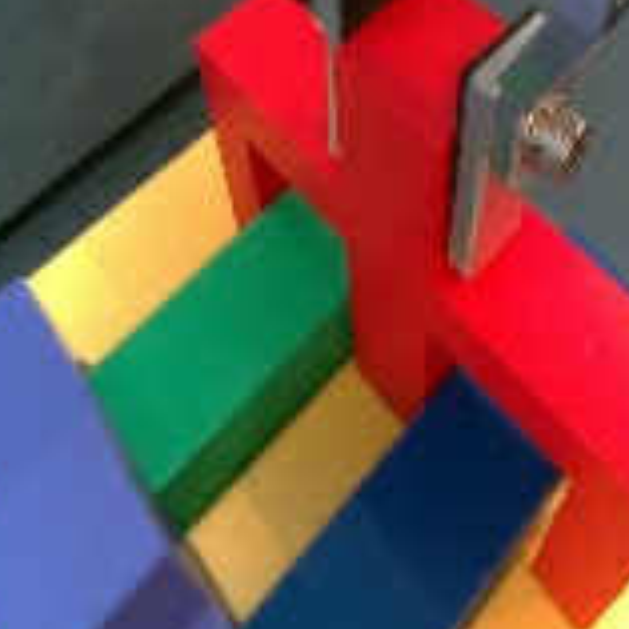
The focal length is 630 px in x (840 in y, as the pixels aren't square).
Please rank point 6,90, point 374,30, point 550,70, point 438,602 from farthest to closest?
1. point 6,90
2. point 438,602
3. point 374,30
4. point 550,70

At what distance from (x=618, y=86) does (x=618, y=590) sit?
0.254m

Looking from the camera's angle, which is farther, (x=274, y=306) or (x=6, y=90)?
(x=6, y=90)

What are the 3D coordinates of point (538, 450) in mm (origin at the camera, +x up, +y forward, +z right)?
(-28, 166, 61)

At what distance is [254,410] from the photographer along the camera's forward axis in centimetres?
18.9

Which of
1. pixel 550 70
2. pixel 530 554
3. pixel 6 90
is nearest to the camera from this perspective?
pixel 550 70

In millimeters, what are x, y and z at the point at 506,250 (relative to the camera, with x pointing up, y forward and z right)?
(11, 142, 45)

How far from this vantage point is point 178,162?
0.255m

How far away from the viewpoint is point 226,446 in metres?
0.187

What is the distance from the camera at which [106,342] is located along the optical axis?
0.226m

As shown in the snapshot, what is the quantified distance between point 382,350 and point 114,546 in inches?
3.50

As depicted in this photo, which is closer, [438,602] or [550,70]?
[550,70]

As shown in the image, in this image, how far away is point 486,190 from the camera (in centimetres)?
12.0

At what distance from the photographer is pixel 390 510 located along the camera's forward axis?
0.538 feet

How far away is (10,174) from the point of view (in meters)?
0.309

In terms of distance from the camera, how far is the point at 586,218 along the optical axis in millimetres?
295

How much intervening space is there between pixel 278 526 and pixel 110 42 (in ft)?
0.713

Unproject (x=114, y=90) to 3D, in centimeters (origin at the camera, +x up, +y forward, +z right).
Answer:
(8.5, 32.5, -10.0)

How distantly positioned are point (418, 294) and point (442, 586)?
0.056m

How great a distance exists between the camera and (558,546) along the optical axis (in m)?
0.156

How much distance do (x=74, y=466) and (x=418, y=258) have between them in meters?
0.077

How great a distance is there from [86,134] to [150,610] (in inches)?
9.37

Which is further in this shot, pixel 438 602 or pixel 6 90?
pixel 6 90
